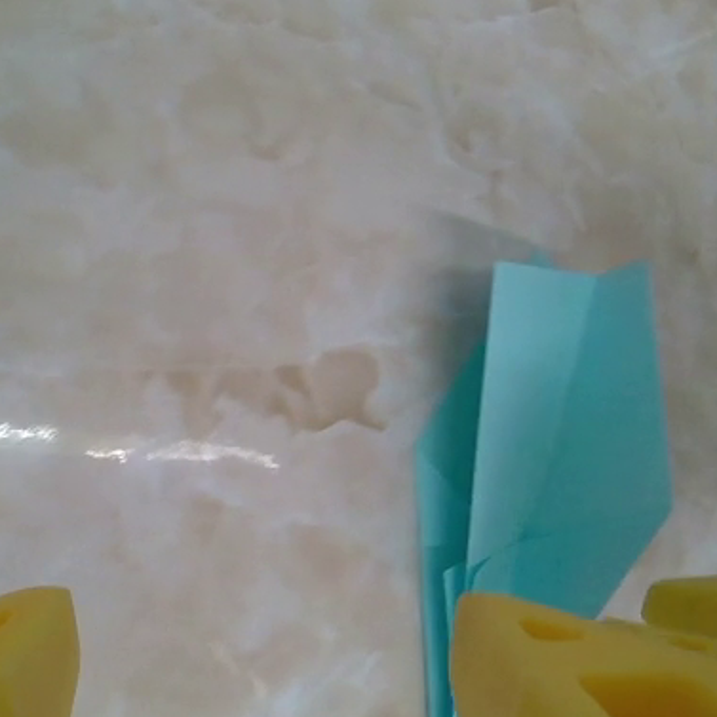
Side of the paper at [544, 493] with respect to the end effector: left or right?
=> right
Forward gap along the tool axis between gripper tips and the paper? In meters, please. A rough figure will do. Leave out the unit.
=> 0.14
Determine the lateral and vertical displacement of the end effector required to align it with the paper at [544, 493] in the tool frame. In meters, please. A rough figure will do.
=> 0.10 to the right; 0.09 down
